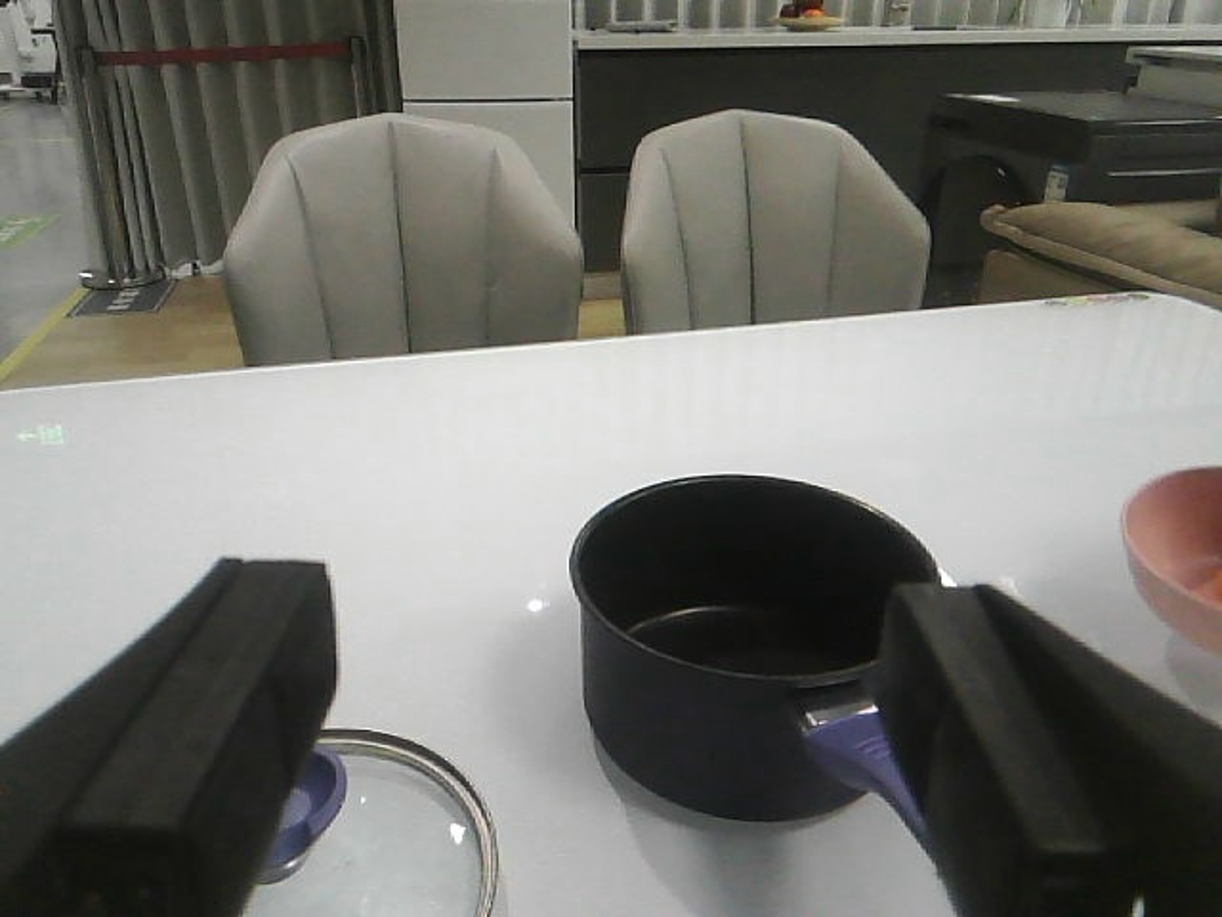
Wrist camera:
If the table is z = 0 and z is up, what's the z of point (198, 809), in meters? 0.276
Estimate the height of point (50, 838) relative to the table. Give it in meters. 0.278
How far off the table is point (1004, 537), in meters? 0.000
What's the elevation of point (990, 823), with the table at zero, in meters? 0.268
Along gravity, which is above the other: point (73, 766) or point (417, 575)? point (73, 766)
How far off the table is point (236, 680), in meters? 0.278
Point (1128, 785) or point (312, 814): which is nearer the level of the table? point (312, 814)
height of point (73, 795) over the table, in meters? 0.279
